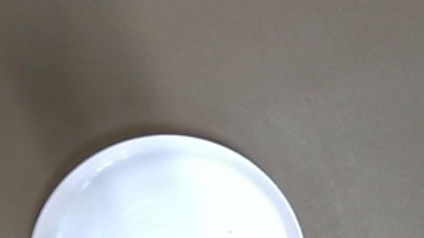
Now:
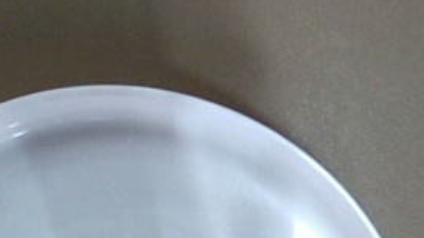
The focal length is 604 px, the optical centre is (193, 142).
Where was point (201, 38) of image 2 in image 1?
[183, 107]
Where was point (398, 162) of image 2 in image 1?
[284, 150]
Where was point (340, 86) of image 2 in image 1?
[251, 119]
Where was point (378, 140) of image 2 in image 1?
[273, 141]
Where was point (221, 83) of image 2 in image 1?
[195, 126]
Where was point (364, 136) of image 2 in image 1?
[266, 140]
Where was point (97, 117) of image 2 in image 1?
[142, 151]
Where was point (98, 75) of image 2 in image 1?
[139, 132]
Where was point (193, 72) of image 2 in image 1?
[182, 124]
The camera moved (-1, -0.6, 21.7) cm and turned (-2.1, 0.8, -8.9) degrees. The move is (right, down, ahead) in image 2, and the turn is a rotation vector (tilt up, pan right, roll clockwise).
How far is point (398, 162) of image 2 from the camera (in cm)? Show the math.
Same point in image 1: (284, 150)
Lens distortion: small
Corrected for the turn = (284, 150) rotated by (2.1, -0.8, 8.9) degrees = (275, 141)
Shift in x = 275 − 398 = -123 px
Pixels from centre = 275 − 193 = 82 px
Depth = (focal length × move right − pixels from centre × move ahead) / shift = (604 × (-1) − 82 × 21.7) / (-123) = (-604 − 1779.4) / (-123) = -2383.4 / (-123) = 19.4 cm
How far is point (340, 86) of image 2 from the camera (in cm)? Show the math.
Same point in image 1: (251, 119)
Lens distortion: small
Corrected for the turn = (251, 119) rotated by (2.1, -0.8, 8.9) degrees = (247, 106)
Shift in x = 247 − 340 = -93 px
Pixels from centre = 247 − 193 = 54 px
Depth = (focal length × move right − pixels from centre × move ahead) / shift = (604 × (-1) − 54 × 21.7) / (-93) = (-604 − 1171.8) / (-93) = -1775.8 / (-93) = 19.1 cm
